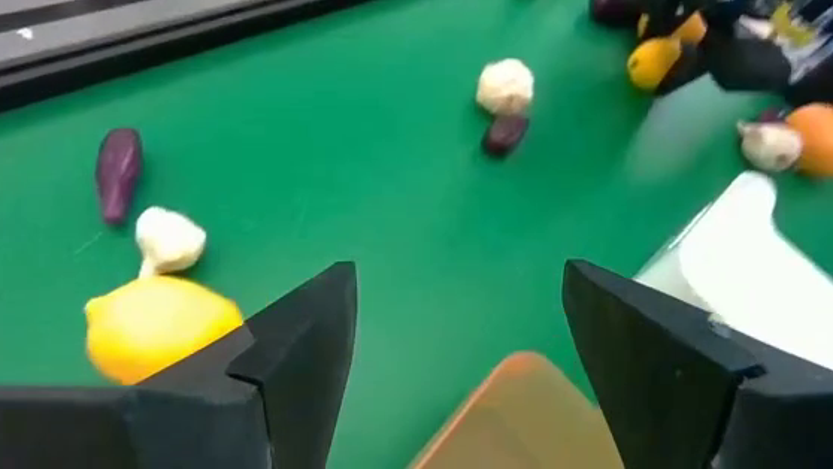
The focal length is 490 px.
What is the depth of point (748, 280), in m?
0.358
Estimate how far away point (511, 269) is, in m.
0.327
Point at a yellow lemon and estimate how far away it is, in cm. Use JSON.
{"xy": [161, 317], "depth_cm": 20.6}
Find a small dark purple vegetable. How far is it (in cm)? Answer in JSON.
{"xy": [506, 132], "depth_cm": 37.3}
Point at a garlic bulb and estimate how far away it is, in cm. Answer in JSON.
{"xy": [772, 145], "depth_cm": 45.6}
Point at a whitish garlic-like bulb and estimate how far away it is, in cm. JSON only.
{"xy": [172, 238], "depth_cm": 24.5}
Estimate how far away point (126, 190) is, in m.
0.267
